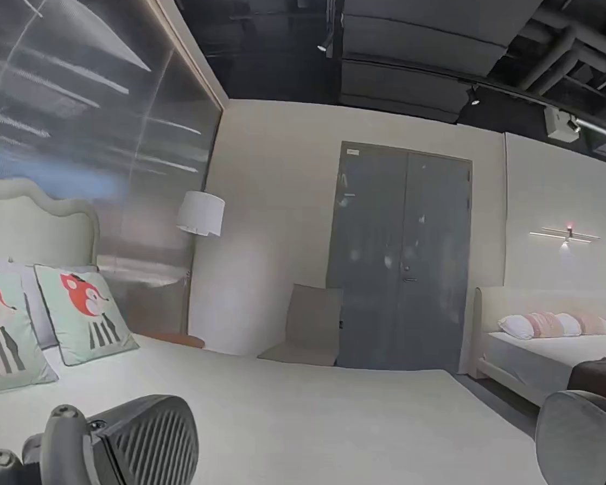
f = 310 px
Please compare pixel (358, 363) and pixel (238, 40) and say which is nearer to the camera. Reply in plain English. It looks like pixel (358, 363) is nearer.
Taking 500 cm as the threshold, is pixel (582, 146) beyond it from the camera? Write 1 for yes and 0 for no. 0
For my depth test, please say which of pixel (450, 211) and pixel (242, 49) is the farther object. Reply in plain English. Pixel (242, 49), by depth.
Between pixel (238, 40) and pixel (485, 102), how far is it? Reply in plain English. About 323 cm apart.
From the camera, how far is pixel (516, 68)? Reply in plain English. I'd estimate 273 cm.
